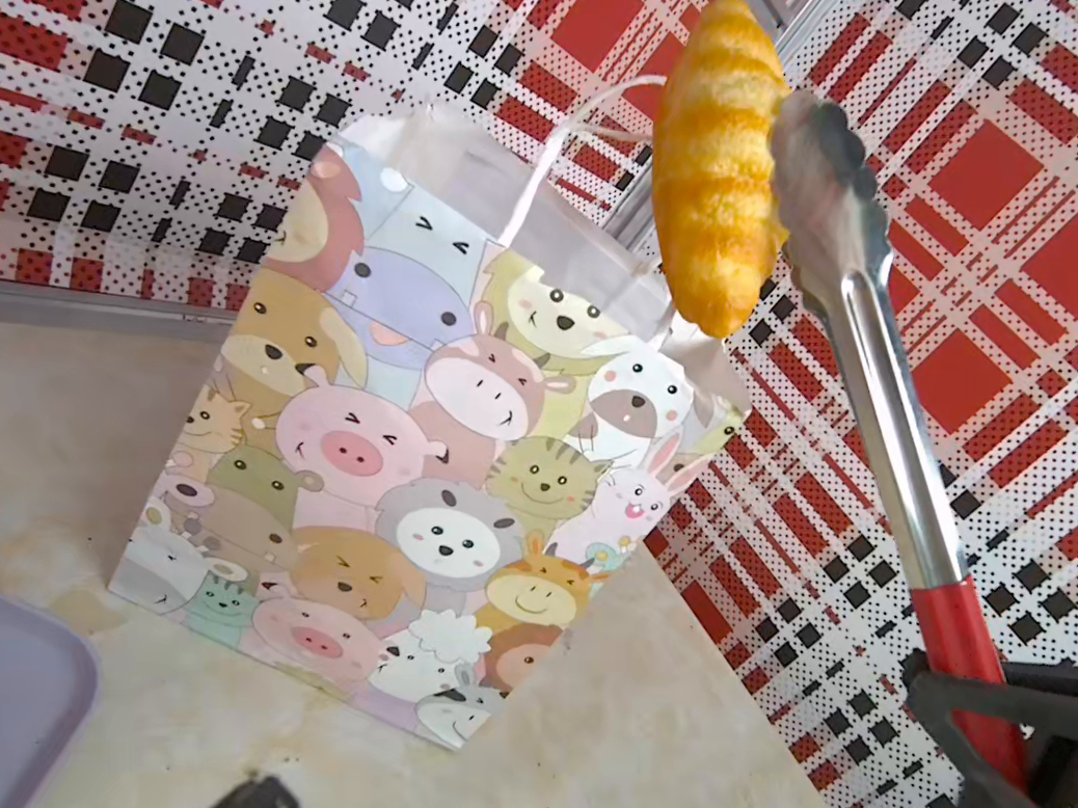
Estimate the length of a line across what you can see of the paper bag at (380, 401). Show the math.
True size ~ 20.3 cm
Opposite edges: (233, 328), (644, 533)
Apparent size = sqrt((644 - 233)**2 + (533 - 328)**2) = 459 px
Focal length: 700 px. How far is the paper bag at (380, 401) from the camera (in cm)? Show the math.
Distance = focal length * true size / apparent size = 700 * 20.3 / 459 = 31.0 cm
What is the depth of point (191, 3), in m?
0.422
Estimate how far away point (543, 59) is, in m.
0.607
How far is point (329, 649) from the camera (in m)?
0.377
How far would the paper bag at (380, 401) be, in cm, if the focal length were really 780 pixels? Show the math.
Distance = focal length * true size / apparent size = 780 * 20.3 / 459 = 34.5 cm
